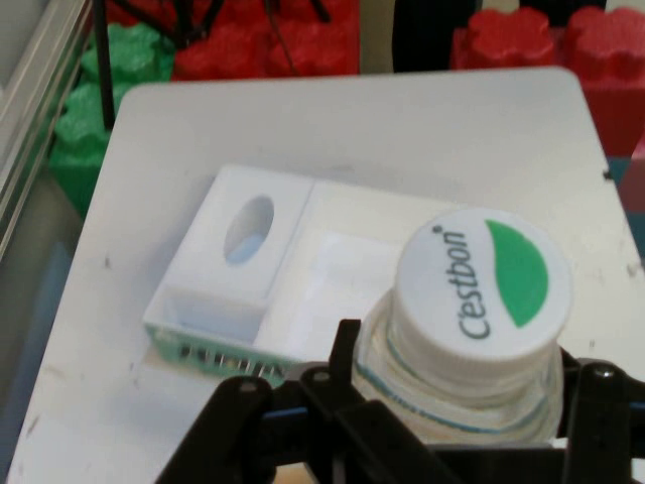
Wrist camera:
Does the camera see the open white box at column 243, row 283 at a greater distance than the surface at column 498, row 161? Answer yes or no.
no
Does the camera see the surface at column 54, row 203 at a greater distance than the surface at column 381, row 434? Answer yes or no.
yes
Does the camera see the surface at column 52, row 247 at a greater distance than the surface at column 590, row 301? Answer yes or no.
yes
